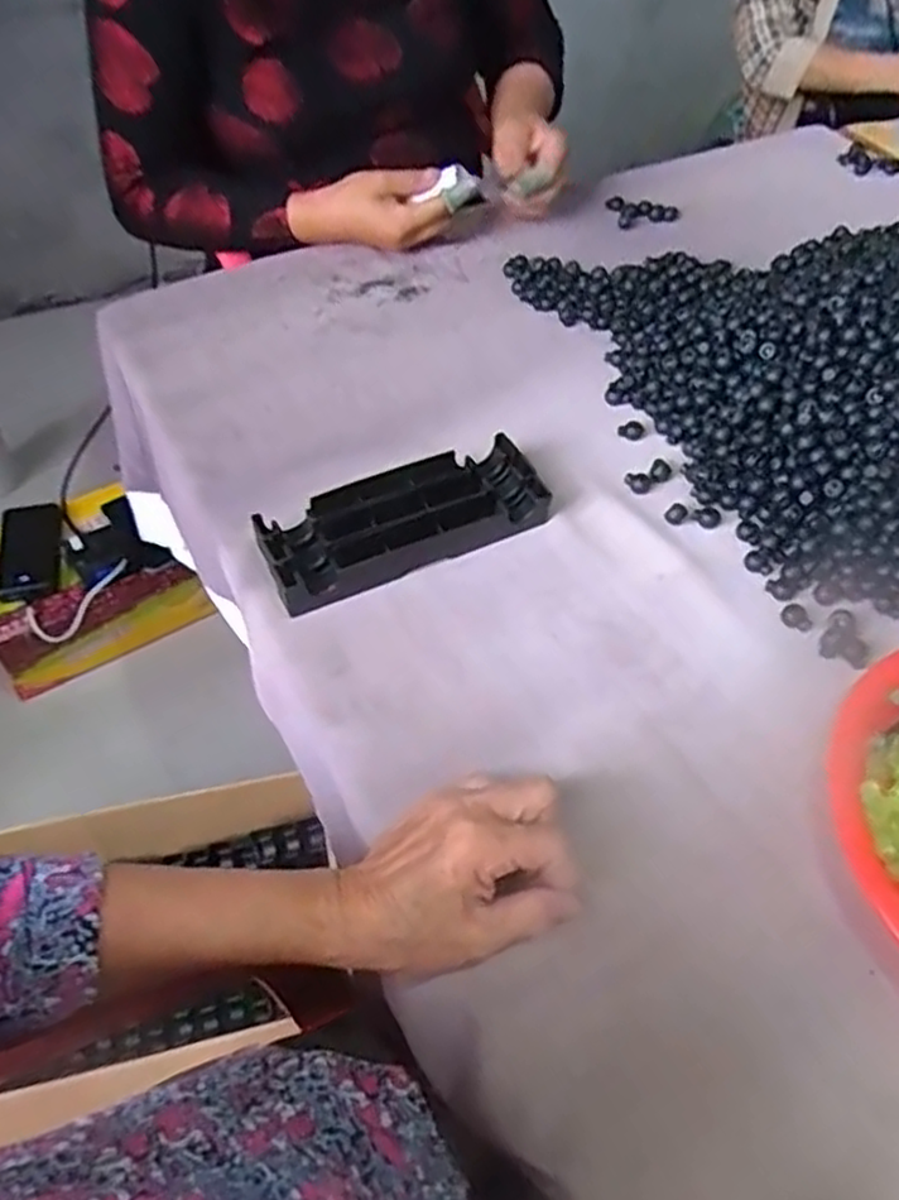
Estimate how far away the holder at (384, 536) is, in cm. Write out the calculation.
Endpoints: (268, 567), (541, 477)
Actual size ≈ 19.9 cm
Size in the image = sqrt((541 - 268)^2 + (567 - 477)^2) = 287 px
Focal length ≈ 840 px
Depth = focal length * actual size / size in the image = 840 * 19.9 / 287 = 58.2 cm
